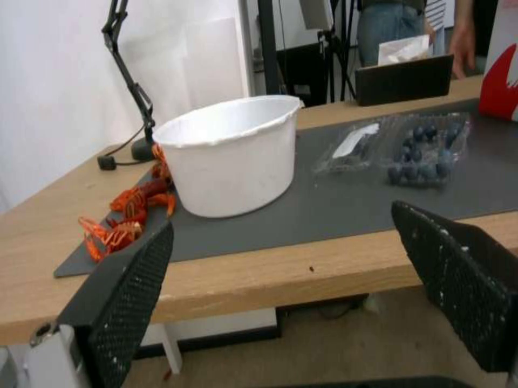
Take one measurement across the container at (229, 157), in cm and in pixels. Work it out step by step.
Physical span: about 17.2 cm
Opposite edges: (172, 174), (294, 140)
Span in the image = sqrt((294 - 172)^2 + (174 - 140)^2) = 127 px
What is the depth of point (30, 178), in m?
0.934
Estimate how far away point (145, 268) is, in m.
0.091
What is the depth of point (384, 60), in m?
0.736
